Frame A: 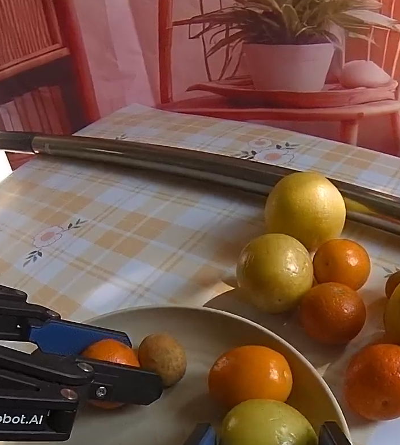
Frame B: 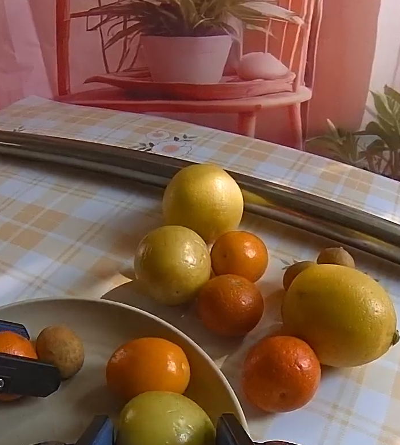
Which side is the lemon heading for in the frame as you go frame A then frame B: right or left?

left

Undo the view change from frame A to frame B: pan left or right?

left

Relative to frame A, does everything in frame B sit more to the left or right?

left

